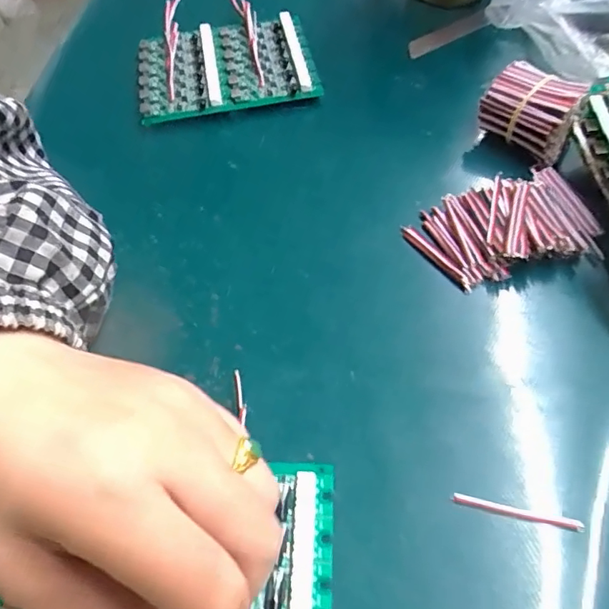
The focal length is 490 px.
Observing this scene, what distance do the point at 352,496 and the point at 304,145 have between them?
8.71 inches

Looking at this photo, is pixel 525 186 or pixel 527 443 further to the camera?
pixel 525 186

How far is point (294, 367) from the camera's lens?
0.789ft

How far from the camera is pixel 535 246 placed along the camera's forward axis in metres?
0.246

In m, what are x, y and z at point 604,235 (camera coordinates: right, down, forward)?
(0.155, -0.036, 0.256)

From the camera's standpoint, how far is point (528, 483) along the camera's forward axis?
0.204 m

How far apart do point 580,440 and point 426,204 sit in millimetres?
147

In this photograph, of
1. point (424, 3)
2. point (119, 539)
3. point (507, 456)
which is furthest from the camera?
point (424, 3)

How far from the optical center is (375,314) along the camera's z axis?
0.824ft

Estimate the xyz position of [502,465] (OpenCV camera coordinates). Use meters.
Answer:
(0.083, 0.068, 0.208)

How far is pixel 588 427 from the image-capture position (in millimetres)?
217

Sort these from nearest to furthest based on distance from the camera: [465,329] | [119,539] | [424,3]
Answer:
[119,539], [465,329], [424,3]

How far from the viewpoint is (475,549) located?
0.191 meters

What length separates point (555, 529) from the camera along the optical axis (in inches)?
7.62

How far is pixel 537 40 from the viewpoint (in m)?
0.347

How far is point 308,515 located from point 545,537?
93 millimetres

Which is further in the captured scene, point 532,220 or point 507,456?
point 532,220

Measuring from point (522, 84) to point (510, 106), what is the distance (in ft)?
0.041

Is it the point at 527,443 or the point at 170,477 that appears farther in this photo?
the point at 527,443

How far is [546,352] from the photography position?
0.234 m

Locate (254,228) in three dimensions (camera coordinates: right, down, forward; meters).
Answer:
(-0.030, -0.045, 0.293)

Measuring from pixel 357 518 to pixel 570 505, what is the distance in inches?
3.35

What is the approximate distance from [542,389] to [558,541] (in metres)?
0.064
